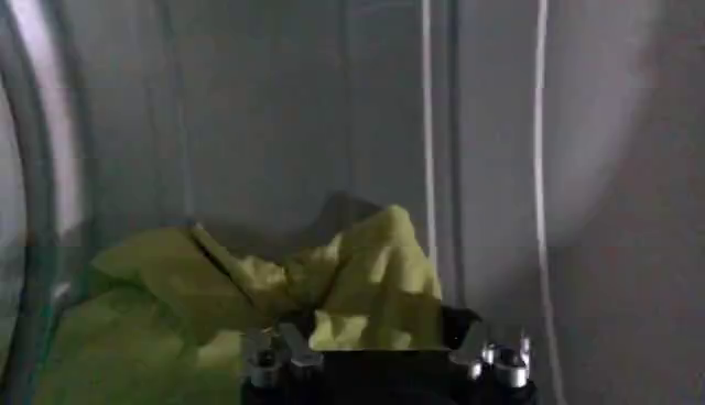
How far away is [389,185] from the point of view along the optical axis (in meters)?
0.185

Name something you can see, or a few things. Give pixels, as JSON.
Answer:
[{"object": "drum", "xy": [277, 122]}, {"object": "clothes", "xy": [364, 275]}]

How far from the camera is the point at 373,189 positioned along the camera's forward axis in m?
0.185

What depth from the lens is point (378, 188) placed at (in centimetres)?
18.5
